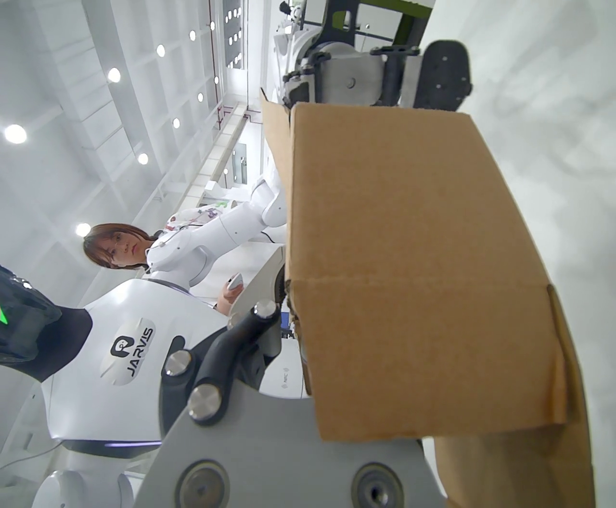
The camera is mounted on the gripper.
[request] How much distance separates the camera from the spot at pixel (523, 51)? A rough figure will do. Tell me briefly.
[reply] The depth is 209 millimetres.
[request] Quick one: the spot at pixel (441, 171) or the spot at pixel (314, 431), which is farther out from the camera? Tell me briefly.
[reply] I think the spot at pixel (441, 171).
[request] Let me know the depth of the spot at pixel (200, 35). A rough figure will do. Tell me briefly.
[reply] About 5326 millimetres from the camera.
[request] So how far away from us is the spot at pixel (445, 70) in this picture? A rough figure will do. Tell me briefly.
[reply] About 156 millimetres from the camera.
